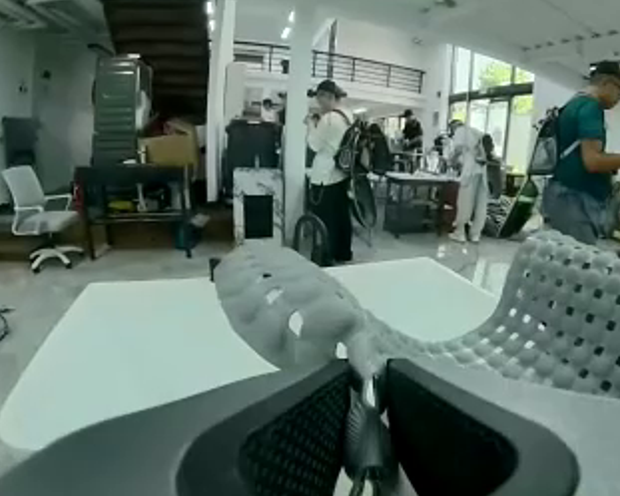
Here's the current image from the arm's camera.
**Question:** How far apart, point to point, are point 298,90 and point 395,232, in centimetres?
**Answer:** 209.6 cm

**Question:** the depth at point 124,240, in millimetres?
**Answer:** 3121 mm

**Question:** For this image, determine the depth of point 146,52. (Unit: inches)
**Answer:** 129.1 in

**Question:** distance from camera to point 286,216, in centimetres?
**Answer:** 329.2 cm

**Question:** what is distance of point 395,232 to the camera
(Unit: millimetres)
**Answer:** 3763 mm

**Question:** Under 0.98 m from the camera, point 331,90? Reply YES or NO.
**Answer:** NO

